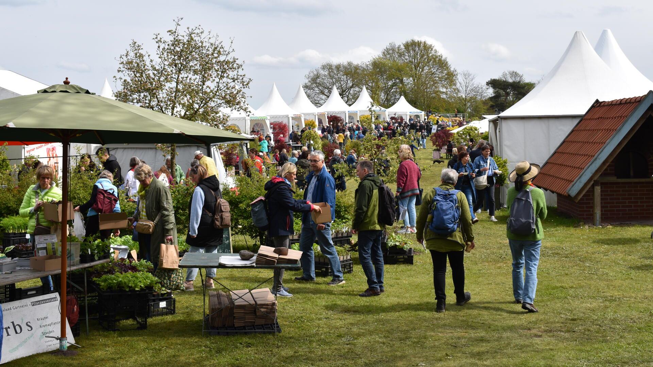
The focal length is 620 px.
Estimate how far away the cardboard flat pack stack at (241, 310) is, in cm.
651.2
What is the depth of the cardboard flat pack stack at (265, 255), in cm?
639.5
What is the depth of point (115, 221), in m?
7.152
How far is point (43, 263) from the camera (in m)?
5.895
